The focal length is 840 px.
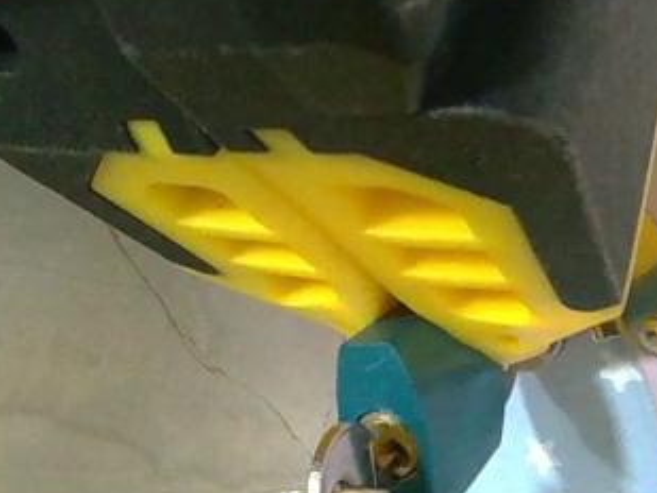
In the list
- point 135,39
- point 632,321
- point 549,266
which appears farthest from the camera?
point 632,321

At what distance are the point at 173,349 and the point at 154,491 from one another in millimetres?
22

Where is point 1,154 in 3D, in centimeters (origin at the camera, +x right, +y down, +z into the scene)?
(-3.1, -0.9, 7.9)

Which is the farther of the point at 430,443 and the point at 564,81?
the point at 430,443

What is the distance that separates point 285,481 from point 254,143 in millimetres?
95

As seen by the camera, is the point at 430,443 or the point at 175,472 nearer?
the point at 430,443

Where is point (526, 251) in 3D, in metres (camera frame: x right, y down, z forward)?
(0.018, 0.000, 0.075)

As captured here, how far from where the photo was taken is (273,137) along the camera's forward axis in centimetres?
6.2

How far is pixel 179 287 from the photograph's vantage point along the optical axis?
13.9cm

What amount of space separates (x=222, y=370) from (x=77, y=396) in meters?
0.026

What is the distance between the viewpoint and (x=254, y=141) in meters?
0.063

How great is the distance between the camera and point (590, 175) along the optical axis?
6.4 cm

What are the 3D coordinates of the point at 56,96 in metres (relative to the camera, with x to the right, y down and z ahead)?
(-0.022, -0.012, 0.067)

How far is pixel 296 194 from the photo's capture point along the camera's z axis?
73mm

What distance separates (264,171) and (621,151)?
0.104ft

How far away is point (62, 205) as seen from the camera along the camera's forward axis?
129mm

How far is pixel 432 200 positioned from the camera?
7.3cm

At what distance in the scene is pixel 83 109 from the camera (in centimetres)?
6.8

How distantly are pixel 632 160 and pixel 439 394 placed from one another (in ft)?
0.121

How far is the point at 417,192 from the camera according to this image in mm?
67

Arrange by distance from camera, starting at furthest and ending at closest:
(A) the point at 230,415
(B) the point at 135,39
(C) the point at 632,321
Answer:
(A) the point at 230,415
(C) the point at 632,321
(B) the point at 135,39
